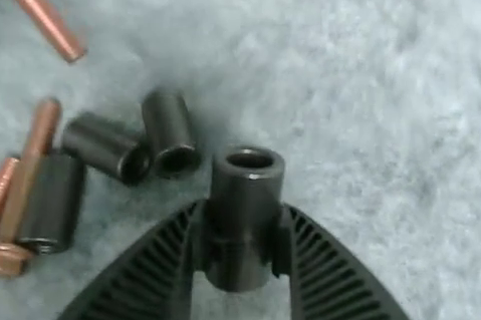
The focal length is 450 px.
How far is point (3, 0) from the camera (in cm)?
23.2
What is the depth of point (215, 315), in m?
0.163
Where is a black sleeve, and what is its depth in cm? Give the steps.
Position in the image: (246, 180)
Edges: (236, 292), (247, 145)
Apparent size = √((247 − 236)² + (292 − 145)²) = 147 px
Actual size ≈ 4.0 cm
Depth = focal length × actual size ÷ apparent size = 450 × 4.0 ÷ 147 = 12.2 cm
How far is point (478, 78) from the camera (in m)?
0.211
